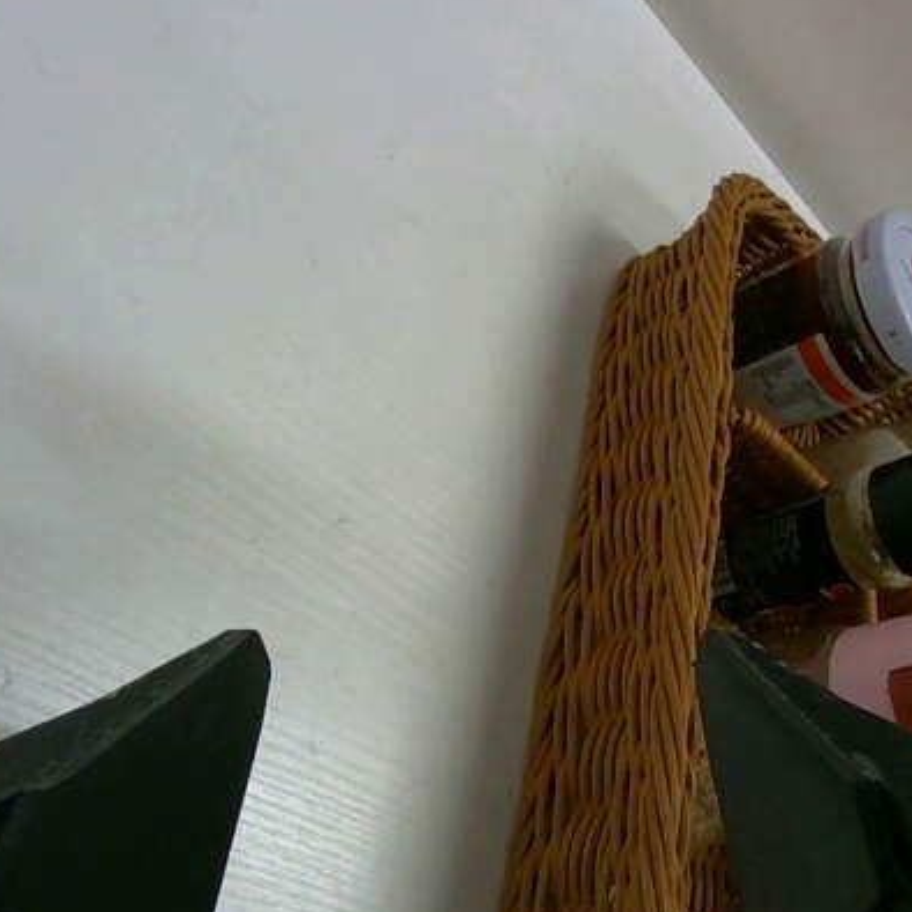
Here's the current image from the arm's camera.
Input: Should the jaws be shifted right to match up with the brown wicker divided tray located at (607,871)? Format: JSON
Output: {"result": true}
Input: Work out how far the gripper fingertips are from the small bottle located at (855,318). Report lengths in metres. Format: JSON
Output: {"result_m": 0.23}
